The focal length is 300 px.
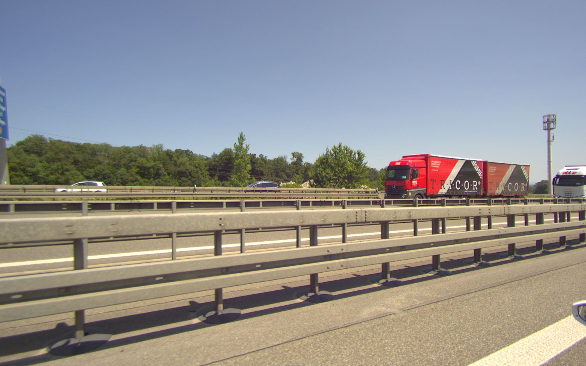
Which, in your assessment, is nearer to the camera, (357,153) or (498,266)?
(498,266)

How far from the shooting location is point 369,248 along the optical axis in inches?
163

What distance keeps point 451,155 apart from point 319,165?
893 inches

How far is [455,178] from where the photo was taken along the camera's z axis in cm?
2627

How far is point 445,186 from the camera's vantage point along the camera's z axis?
25.5m

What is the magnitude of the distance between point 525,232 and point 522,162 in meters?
32.1

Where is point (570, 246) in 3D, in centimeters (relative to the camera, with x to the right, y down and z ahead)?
(700, 151, 763)

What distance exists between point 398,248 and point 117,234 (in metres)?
3.59

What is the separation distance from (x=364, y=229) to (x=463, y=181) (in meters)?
20.9

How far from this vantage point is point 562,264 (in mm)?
5919

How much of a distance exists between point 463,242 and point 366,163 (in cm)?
4493

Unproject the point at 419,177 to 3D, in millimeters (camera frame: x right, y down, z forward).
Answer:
(9877, -581, 23968)

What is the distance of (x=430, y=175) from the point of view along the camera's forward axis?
969 inches

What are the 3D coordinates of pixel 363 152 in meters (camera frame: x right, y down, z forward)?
(10.94, -5.03, 48.49)

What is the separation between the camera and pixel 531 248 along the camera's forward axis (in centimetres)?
733

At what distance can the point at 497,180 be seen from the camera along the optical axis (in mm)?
29589

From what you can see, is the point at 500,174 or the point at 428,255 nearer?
the point at 428,255

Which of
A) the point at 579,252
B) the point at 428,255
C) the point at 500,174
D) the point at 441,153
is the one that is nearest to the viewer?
the point at 428,255

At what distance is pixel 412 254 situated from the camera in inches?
174

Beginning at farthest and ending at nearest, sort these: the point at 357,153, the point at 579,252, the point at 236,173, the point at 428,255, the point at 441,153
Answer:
the point at 236,173 > the point at 357,153 > the point at 441,153 > the point at 579,252 > the point at 428,255

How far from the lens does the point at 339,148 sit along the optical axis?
49703 millimetres

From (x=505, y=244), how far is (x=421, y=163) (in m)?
18.4

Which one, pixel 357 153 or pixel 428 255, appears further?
pixel 357 153
